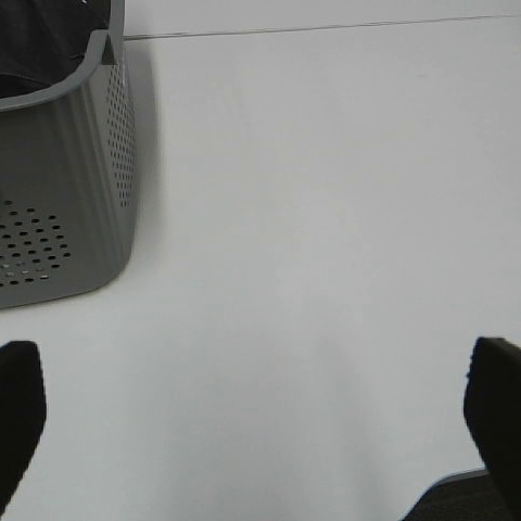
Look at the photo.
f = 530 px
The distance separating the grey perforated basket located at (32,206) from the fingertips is 264 millimeters.
